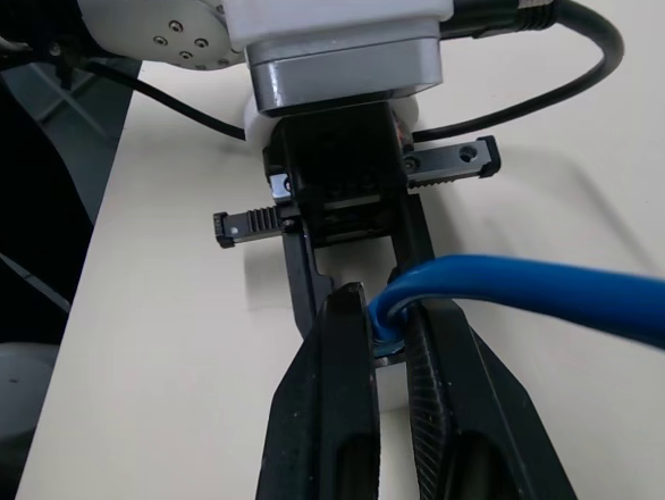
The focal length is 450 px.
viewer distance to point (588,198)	8 in.
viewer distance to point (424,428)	3 in.
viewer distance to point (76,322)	8 in.
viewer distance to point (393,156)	5 in.
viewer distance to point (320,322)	3 in.
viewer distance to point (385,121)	5 in.
